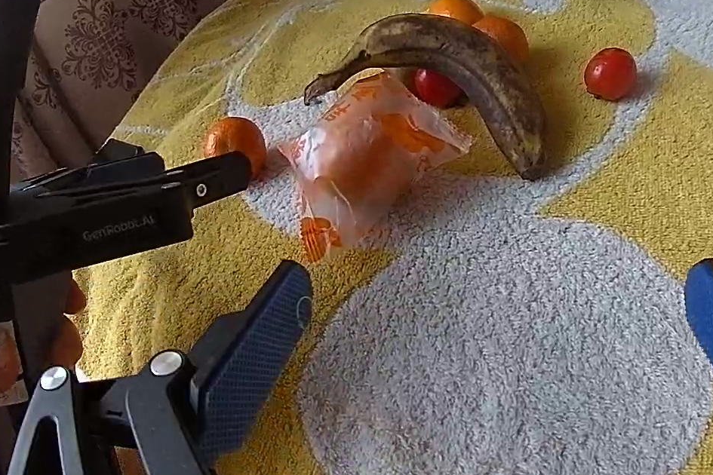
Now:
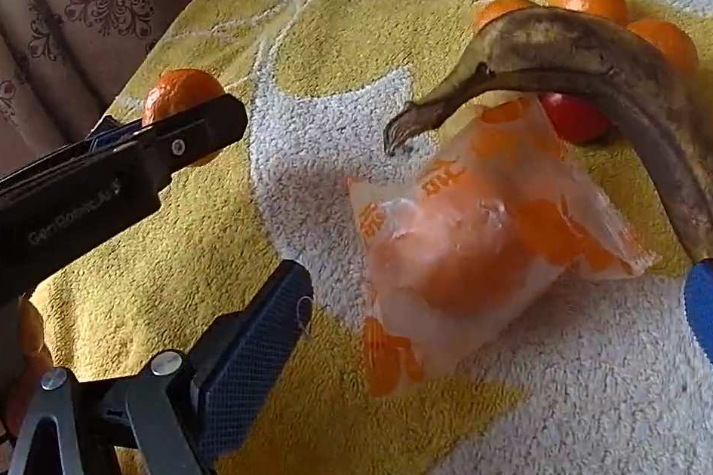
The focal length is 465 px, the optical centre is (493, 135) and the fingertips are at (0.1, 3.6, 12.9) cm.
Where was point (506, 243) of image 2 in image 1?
[376, 137]
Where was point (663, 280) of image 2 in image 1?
[493, 179]
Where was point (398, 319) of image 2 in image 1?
[320, 208]
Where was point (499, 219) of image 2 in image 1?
[370, 123]
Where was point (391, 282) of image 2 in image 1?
[311, 180]
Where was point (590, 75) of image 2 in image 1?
[430, 50]
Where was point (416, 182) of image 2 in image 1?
[322, 117]
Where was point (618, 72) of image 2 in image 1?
[448, 46]
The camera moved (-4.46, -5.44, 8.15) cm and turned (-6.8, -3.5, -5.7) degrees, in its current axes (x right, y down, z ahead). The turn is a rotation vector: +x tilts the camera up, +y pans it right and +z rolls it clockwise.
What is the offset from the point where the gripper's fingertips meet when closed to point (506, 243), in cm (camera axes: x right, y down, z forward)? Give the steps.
In image 1: (376, 137)
Lens distortion: small
With the camera's turn undone = (376, 137) rotated by (6.8, 3.5, 5.7) degrees = (408, 72)
Disparity in y = 72 - 243 = -171 px
Pixels from centre = 72 - 135 = -63 px
Depth = (focal length * move down - pixels from centre * move ahead) / disparity = (465 * (-5.44) - (-63) * 8.15) / (-171) = (-2529.6 - (-513.45)) / (-171) = -2016.15 / (-171) = 11.8 cm
Right of the camera = (x - centre x) * depth / focal length = (506 - 493) * 11.8 / 465 = 0.3 cm
Down from the camera = (y - centre y) * depth / focal length = (243 - 135) * 11.8 / 465 = 2.7 cm
From the fingertips = (right, down, depth) - fingertips = (0.3, 2.7, 11.8) - (0.1, 3.6, 12.9) = (0.2, -0.9, -1.1) cm
Is that point where the fingertips would close? maybe
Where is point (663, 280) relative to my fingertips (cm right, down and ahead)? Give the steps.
In image 1: (493, 179)
Lens distortion: too large to triangulate
Depth ~ 14.5 cm
Right of the camera ~ 5.8 cm
Down from the camera ~ 4.9 cm
From the fingertips = (right, down, depth) - fingertips = (5.8, 4.9, 14.5) - (0.1, 3.6, 12.9) = (5.7, 1.3, 1.6) cm
Is that point where the fingertips would close? no
